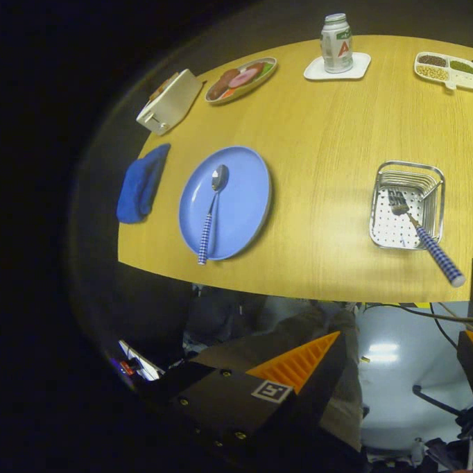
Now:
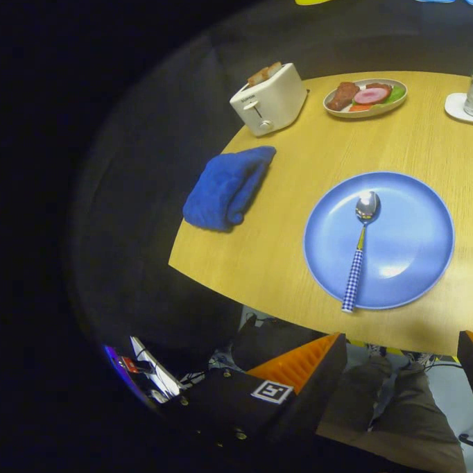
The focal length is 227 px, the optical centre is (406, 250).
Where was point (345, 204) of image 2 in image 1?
[205, 179]
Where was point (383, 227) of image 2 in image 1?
[229, 192]
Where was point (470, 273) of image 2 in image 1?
[293, 221]
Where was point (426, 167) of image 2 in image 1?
[268, 131]
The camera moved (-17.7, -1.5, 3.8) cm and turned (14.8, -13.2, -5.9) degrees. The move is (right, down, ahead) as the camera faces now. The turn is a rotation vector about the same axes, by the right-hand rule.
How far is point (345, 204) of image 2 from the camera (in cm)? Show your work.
Same point in image 1: (205, 179)
Lens distortion: too large to triangulate
Depth by eye ~ 32.9 cm
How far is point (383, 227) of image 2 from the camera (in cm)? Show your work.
Same point in image 1: (229, 192)
Lens distortion: too large to triangulate
Depth by eye ~ 31.9 cm
